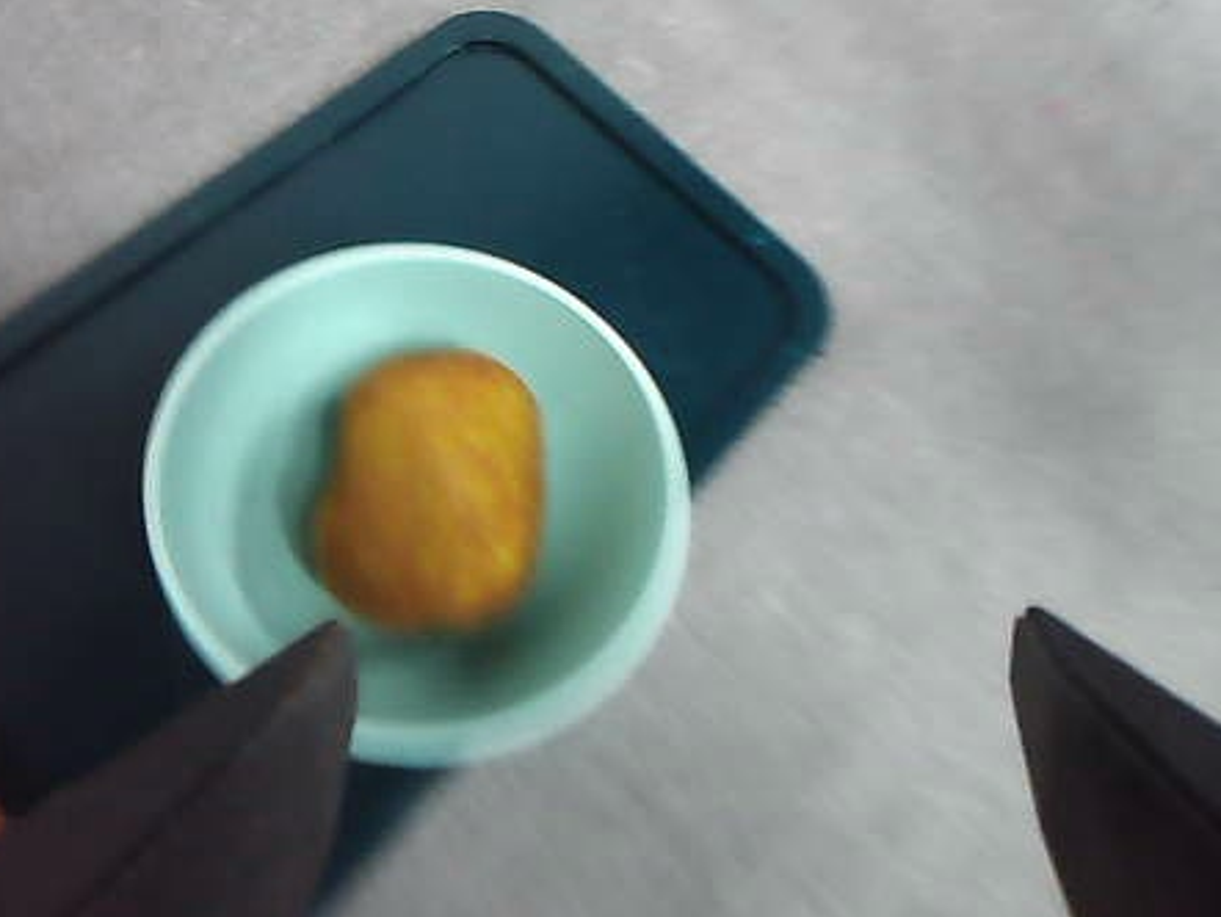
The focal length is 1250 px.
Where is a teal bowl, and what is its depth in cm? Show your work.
Pixel: (227, 410)
Edge pixels: (181, 360), (657, 641)
Span in the image = √((657 − 181)² + (641 − 360)²) = 553 px
Physical span ≈ 12.6 cm
Depth = focal length × physical span ÷ span in the image = 1250 × 12.6 ÷ 553 = 28.5 cm
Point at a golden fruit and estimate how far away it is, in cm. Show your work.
Pixel: (426, 484)
Edge pixels: (429, 352), (429, 631)
Span in the image = 631 − 352 = 279 px
Physical span ≈ 7.1 cm
Depth = focal length × physical span ÷ span in the image = 1250 × 7.1 ÷ 279 = 31.8 cm
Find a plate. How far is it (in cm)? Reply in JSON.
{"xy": [606, 611], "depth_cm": 30.4}
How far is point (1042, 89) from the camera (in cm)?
49.0
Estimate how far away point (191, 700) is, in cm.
30.8
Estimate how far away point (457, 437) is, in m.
0.31
